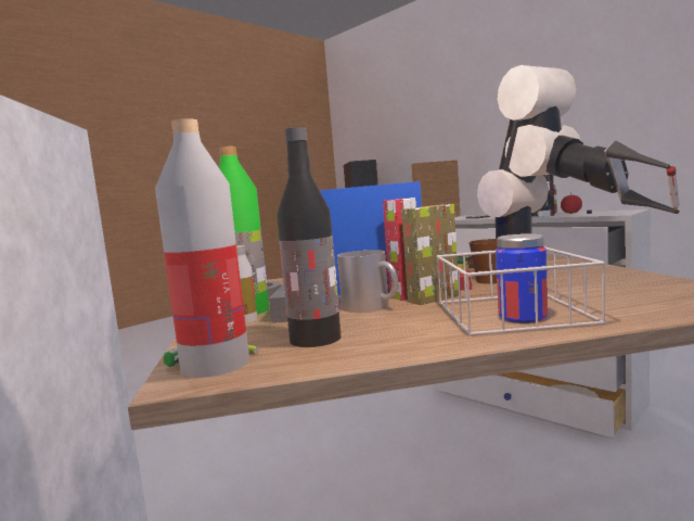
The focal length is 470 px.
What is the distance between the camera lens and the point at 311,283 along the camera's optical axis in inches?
25.07

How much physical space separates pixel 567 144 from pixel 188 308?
760 millimetres

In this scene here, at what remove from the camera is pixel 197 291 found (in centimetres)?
55.5

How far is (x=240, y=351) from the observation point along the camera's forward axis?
590 mm

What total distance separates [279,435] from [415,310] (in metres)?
1.157

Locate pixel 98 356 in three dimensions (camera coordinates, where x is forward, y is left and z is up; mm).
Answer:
(1065, 569, -219)

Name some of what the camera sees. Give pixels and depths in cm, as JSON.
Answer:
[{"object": "bottle", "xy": [201, 258], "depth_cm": 55.1}, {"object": "mug", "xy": [365, 281], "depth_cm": 80.7}, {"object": "box", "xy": [424, 249], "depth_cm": 82.7}]

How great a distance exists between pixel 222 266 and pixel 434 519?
3.344 feet

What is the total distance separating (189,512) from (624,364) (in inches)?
57.40

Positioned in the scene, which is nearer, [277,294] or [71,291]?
[277,294]

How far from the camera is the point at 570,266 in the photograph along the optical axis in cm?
62.6

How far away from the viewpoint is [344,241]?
3.125ft

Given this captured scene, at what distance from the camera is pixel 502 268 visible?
67.9 centimetres

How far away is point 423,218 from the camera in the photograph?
820mm

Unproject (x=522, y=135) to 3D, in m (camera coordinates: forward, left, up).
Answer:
(0.951, -0.357, 0.256)

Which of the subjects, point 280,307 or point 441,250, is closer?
point 280,307

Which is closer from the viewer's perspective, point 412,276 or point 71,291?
point 412,276

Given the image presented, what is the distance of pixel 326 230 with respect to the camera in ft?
2.113
